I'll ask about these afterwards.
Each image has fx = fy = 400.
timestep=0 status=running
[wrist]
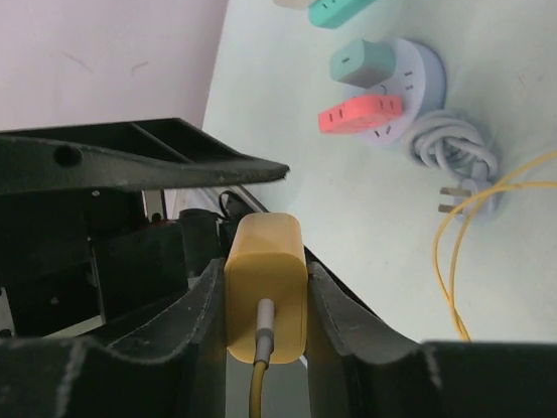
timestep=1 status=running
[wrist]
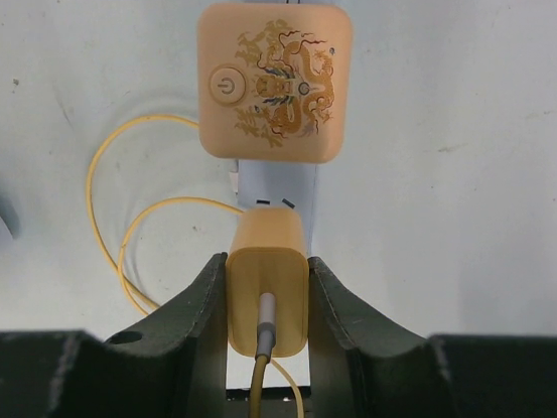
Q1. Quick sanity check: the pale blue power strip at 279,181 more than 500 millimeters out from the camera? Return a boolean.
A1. false

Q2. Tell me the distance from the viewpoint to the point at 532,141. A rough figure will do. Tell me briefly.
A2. 222 millimeters.

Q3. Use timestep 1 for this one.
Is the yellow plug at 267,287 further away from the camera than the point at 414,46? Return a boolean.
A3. false

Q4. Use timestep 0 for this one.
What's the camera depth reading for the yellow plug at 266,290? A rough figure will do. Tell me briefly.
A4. Roughly 126 millimeters.

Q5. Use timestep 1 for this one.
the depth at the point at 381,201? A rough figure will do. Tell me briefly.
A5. Around 243 millimeters.

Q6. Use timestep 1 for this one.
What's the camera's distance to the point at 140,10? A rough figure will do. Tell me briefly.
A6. About 225 millimeters from the camera.

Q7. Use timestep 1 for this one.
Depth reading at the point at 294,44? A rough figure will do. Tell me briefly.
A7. 141 millimeters, roughly.

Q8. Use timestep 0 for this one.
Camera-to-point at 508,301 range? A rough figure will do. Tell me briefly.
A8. 313 millimeters.

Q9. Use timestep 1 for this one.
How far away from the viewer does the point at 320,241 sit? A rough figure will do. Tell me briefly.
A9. Roughly 256 millimeters from the viewpoint.

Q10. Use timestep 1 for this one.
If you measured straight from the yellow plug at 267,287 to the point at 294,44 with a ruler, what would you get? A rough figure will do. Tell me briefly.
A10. roughly 85 millimeters

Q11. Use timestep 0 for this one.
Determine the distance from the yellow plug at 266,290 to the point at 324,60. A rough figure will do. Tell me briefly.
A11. Somewhere around 409 millimeters.

